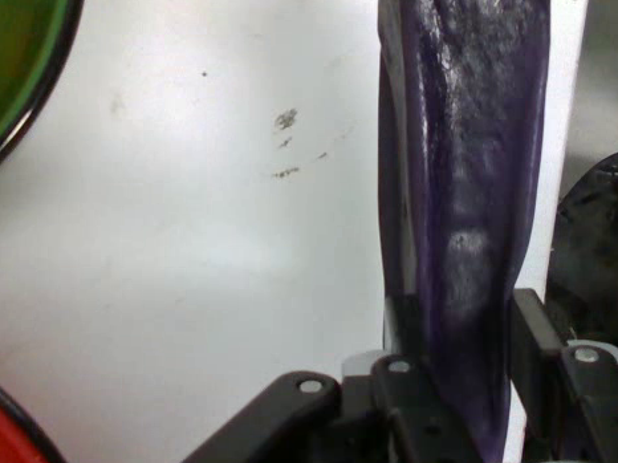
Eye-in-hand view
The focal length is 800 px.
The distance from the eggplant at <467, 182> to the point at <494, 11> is 4 cm.
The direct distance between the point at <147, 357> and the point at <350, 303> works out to 7 cm.
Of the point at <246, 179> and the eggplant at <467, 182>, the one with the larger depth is the point at <246, 179>.
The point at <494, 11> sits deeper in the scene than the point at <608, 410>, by 5 cm.
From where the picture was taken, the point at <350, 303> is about 28 cm away.
